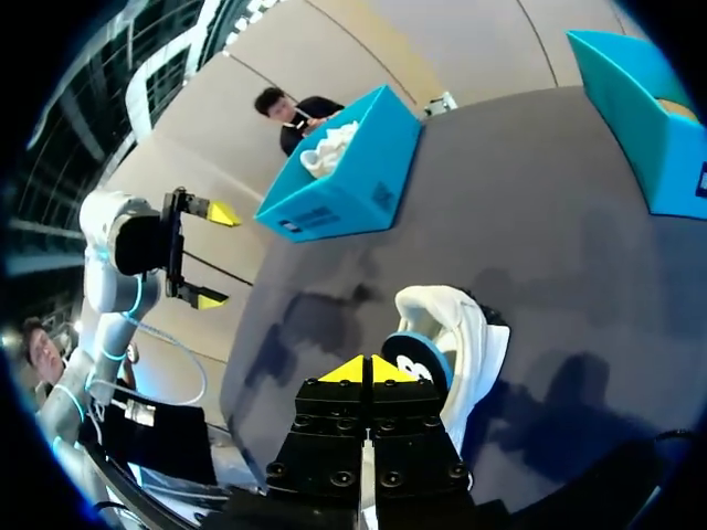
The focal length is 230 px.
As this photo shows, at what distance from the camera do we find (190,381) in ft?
4.061

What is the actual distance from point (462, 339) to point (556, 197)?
22.6 centimetres

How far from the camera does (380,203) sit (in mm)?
369

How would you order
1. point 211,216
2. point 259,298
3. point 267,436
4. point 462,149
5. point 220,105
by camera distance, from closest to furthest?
1. point 211,216
2. point 462,149
3. point 267,436
4. point 259,298
5. point 220,105

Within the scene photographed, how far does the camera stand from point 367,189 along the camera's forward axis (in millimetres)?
348

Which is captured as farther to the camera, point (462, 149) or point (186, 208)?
point (462, 149)

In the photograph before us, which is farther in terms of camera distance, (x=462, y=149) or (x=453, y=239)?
(x=462, y=149)

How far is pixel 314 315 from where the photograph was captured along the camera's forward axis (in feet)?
1.432

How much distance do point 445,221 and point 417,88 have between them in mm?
2230

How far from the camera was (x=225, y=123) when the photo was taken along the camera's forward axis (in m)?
1.217

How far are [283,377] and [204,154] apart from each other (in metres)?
1.689

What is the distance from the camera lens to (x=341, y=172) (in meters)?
0.310

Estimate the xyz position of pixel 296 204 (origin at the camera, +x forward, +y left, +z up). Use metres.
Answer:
(0.409, 0.135, 0.125)

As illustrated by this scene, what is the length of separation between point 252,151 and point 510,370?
1.895 m

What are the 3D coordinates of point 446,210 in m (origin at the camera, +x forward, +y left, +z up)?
(0.325, -0.116, 0.091)

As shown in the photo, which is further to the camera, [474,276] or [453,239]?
[453,239]

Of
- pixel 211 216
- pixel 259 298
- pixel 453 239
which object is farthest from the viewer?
pixel 259 298

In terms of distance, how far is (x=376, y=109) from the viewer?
0.357 meters

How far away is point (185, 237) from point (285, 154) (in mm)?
912

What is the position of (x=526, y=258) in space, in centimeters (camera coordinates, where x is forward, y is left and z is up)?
(21.8, -17.6, 1.4)

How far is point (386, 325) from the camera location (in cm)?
31.5

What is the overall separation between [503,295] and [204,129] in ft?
6.386

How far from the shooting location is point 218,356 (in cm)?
148.4
